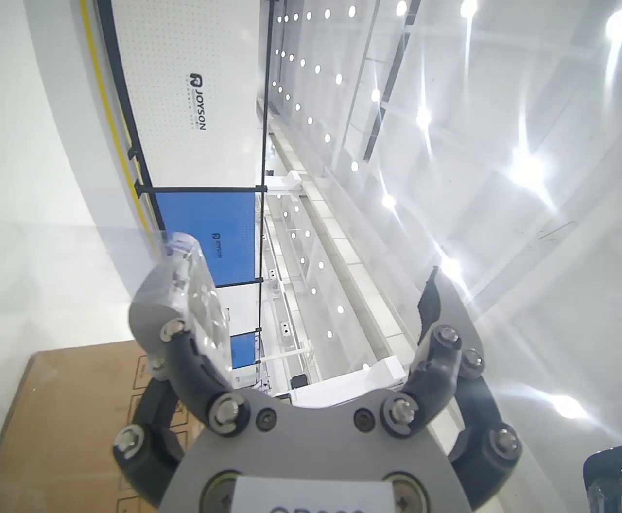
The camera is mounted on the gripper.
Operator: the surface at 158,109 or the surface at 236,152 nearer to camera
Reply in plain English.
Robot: Between the surface at 158,109 and the surface at 236,152, the one that comes first in depth is the surface at 158,109.
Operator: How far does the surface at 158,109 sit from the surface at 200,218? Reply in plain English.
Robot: In the real scene, the surface at 200,218 and the surface at 158,109 are separated by 1.03 metres, point to point.
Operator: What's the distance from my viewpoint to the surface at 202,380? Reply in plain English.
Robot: The estimated depth of the surface at 202,380 from the camera is 0.07 metres.
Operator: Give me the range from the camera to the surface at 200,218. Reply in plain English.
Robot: From the viewpoint of this photo, the surface at 200,218 is 2.44 metres away.
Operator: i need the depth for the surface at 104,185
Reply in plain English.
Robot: From the lens, the surface at 104,185 is about 1.51 metres away.
